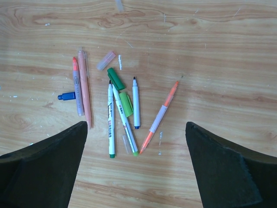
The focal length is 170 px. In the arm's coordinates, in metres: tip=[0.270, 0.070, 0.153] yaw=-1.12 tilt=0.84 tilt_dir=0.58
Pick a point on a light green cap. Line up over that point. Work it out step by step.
Light green cap: at (126, 103)
Spot straight below the gripper: (145, 111)
Gap right in the image ≈ -0.031 m
Gap up in the image ≈ 0.014 m
Image right, in the arm's axes = (cos(yaw), sin(yaw)) = (cos(-1.12), sin(-1.12)) = (0.436, -0.900)
Image up, in the arm's axes = (-sin(yaw), cos(yaw)) = (0.900, 0.436)
Move = gap right · image right + gap up · image up = -0.031 · (0.436, -0.900) + 0.014 · (0.900, 0.436) = (-0.001, 0.034) m
Goal = tip + move = (0.270, 0.070) + (-0.001, 0.034) = (0.269, 0.104) m
Distance to move = √((-0.001)² + 0.034²) = 0.034 m
Lined up before the move (within 0.02 m)? 0.034 ≥ 0.02, so no
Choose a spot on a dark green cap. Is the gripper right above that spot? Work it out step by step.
Dark green cap: at (115, 78)
Spot straight below the gripper: (145, 111)
Gap right in the image ≈ -0.049 m
Gap up in the image ≈ 0.057 m
Image right, in the arm's axes = (cos(yaw), sin(yaw)) = (cos(-1.12), sin(-1.12)) = (0.436, -0.900)
Image up, in the arm's axes = (-sin(yaw), cos(yaw)) = (0.900, 0.436)
Move = gap right · image right + gap up · image up = -0.049 · (0.436, -0.900) + 0.057 · (0.900, 0.436) = (0.030, 0.069) m
Goal = tip + move = (0.270, 0.070) + (0.030, 0.069) = (0.300, 0.139) m
Distance to move = √(0.030² + 0.069²) = 0.075 m
Lined up (within 0.02 m)? 0.075 ≥ 0.02, so no
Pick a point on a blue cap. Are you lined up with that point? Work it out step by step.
Blue cap: at (67, 96)
Spot straight below the gripper: (145, 111)
Gap right in the image ≈ -0.138 m
Gap up in the image ≈ 0.028 m
Image right, in the arm's axes = (cos(yaw), sin(yaw)) = (cos(-1.12), sin(-1.12)) = (0.436, -0.900)
Image up, in the arm's axes = (-sin(yaw), cos(yaw)) = (0.900, 0.436)
Move = gap right · image right + gap up · image up = -0.138 · (0.436, -0.900) + 0.028 · (0.900, 0.436) = (-0.035, 0.136) m
Goal = tip + move = (0.270, 0.070) + (-0.035, 0.136) = (0.235, 0.206) m
Distance to move = √((-0.035)² + 0.136²) = 0.140 m
Lined up (within 0.02 m)? 0.140 ≥ 0.02, so no
